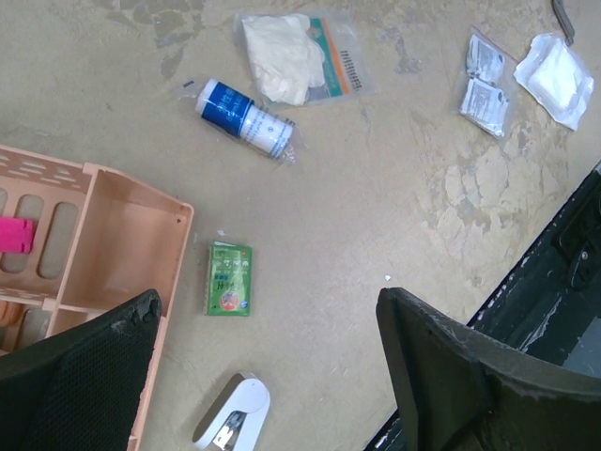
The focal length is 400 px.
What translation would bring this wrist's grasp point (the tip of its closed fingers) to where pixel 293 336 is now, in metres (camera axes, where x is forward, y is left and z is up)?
(0.205, -0.002, -0.071)

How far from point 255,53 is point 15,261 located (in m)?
0.256

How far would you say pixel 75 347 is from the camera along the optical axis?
91 mm

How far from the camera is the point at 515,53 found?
493mm

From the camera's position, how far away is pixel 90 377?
95mm

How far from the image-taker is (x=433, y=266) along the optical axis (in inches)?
16.19

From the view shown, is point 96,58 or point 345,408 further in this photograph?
point 345,408

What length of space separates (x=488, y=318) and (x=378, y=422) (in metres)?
0.161

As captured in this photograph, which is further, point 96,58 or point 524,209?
point 524,209

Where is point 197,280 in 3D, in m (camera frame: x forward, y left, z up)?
(0.332, 0.085, -0.045)

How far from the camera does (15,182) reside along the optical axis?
29.2 cm

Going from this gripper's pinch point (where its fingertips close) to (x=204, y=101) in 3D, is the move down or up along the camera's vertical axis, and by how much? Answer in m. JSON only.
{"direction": "up", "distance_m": 0.127}

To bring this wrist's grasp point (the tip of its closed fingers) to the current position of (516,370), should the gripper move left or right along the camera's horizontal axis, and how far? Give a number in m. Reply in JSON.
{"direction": "right", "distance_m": 0.049}

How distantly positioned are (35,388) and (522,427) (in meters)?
0.087

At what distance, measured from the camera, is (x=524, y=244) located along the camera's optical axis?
1.498 ft

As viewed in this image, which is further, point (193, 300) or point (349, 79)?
point (349, 79)

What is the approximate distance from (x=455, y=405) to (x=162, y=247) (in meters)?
0.276

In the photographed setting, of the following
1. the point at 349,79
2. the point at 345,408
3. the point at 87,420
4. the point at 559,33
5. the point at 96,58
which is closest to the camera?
the point at 87,420

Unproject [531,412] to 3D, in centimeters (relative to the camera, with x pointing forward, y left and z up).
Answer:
(6.2, -3.6, -2.9)

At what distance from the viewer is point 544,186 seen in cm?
47.9

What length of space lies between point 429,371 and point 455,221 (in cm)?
34.8

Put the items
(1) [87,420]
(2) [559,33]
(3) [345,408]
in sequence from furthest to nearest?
(2) [559,33] → (3) [345,408] → (1) [87,420]

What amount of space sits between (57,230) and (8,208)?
0.117 feet

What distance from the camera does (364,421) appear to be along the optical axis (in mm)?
365

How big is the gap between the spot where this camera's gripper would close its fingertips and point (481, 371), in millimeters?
82

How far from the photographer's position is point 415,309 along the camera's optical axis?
0.123 meters

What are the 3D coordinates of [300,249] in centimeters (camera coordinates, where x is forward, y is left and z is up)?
(36.6, 0.1, -2.2)
